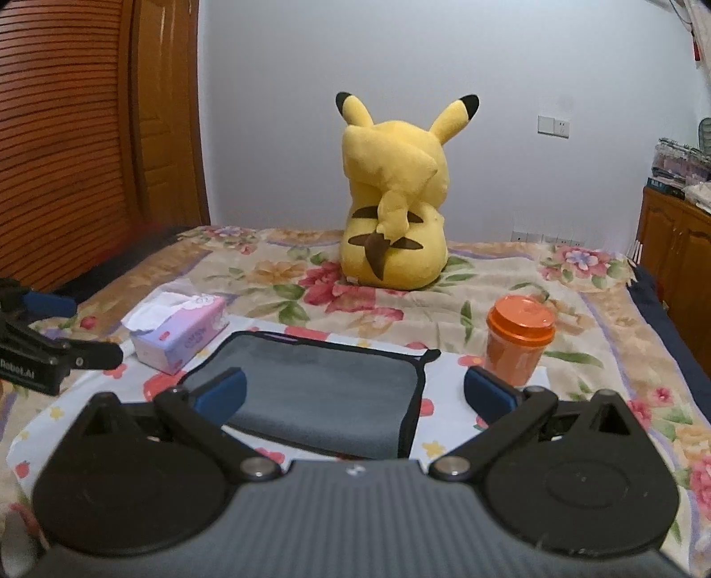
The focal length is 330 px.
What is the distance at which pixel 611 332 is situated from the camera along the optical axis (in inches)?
20.56

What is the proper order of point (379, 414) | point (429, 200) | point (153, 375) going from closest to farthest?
1. point (379, 414)
2. point (153, 375)
3. point (429, 200)

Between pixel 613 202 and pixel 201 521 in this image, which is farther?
pixel 613 202

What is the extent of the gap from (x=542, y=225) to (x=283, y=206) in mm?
1419

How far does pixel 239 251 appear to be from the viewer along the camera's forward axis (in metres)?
0.917

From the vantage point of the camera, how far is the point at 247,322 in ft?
1.858

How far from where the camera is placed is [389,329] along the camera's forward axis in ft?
1.893

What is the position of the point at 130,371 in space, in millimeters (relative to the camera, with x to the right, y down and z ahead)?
(-354, 129, 422)

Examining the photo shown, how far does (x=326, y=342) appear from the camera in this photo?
0.502 m

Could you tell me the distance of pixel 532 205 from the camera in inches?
57.60

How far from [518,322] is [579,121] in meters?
1.539

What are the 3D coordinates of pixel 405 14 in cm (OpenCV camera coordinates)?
(24.3, -134.3, 118.4)

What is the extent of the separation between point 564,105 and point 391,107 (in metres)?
0.874

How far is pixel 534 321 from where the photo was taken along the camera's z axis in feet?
1.030

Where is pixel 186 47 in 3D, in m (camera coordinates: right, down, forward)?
(-0.997, -1.423, 1.364)

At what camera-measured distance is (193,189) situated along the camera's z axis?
176.2 centimetres

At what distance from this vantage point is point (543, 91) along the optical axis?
118.7 centimetres

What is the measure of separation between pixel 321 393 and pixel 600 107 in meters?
1.774

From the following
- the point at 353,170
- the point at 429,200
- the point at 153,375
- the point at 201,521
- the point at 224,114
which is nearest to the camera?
the point at 201,521

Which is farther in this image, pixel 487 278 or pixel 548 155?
pixel 548 155

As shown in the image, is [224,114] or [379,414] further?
[224,114]

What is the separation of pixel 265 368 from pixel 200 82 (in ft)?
6.440

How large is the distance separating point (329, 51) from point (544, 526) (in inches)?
71.86
